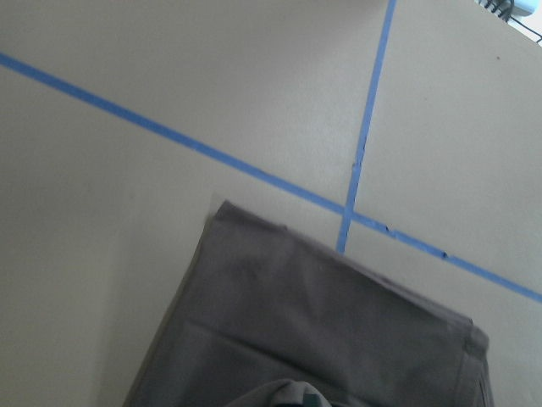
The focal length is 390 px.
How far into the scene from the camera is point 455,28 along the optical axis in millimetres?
549

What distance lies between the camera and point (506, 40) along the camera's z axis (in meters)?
0.587

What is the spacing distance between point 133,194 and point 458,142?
392mm

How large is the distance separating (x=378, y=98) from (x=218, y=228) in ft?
0.830

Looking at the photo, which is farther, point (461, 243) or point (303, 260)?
point (461, 243)

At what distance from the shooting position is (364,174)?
1.394ft

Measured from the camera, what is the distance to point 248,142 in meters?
0.383

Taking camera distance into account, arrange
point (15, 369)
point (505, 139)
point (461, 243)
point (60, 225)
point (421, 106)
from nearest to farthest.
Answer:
point (15, 369) → point (60, 225) → point (461, 243) → point (421, 106) → point (505, 139)

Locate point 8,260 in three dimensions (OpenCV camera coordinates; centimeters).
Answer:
(-19.3, 4.0, 28.7)

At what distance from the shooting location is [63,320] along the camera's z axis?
29.0cm

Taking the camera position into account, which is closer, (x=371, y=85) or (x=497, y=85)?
(x=371, y=85)

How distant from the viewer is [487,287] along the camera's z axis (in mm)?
448

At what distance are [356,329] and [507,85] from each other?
430 millimetres

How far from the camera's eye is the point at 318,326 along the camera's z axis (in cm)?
35.9

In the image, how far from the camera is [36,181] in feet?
1.009

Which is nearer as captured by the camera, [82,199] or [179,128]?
[82,199]

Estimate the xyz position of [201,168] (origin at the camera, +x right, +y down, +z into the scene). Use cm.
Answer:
(-6.4, -3.4, 35.9)

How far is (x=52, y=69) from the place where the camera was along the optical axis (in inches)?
13.15

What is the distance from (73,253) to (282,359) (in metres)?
0.191

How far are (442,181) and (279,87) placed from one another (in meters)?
0.221

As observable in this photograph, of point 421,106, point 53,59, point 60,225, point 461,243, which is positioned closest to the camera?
point 60,225

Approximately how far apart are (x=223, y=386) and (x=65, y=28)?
33.6 cm

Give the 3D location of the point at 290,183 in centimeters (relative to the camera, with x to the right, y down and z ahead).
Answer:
(1.9, -2.2, 38.8)
